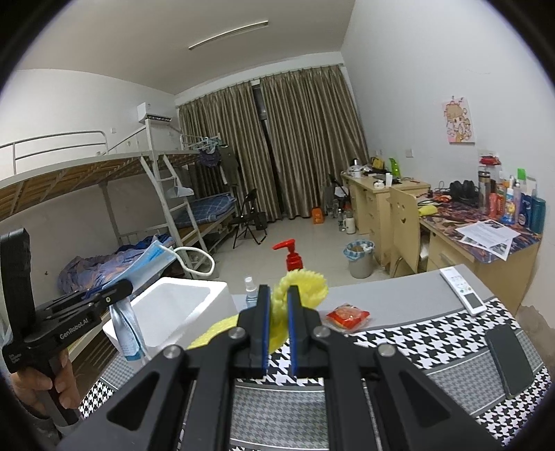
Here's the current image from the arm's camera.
Give me the depth of point (350,111). In m, please.
Answer: 3.09 m
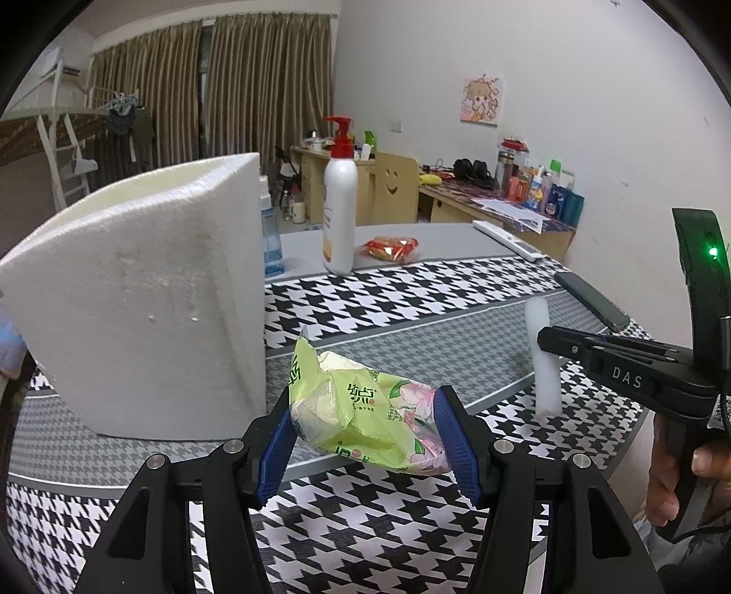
Give me the depth of point (338,234). In m, please.
Answer: 0.32 m
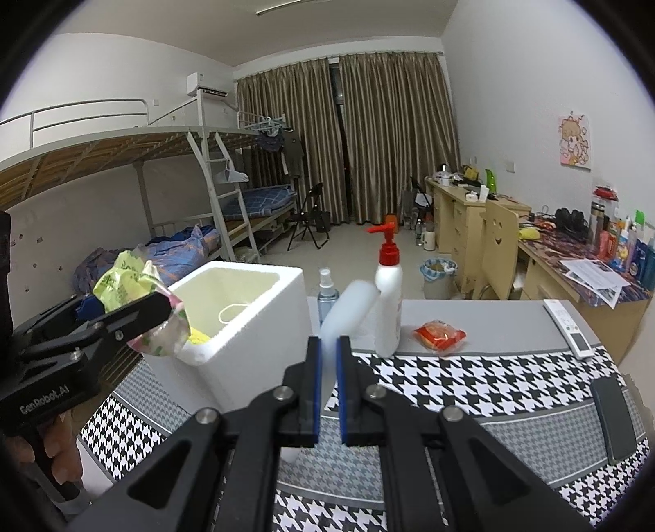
Give me the depth of point (259,180). In m, please.
Answer: 3.82 m
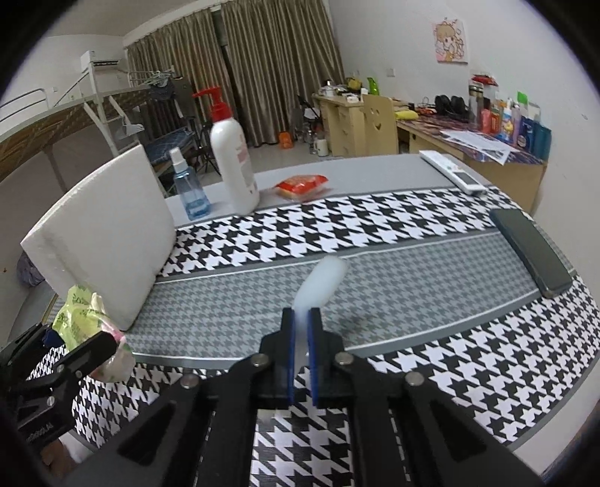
Give me the depth of point (162,423). In m, please.
Answer: 0.05 m
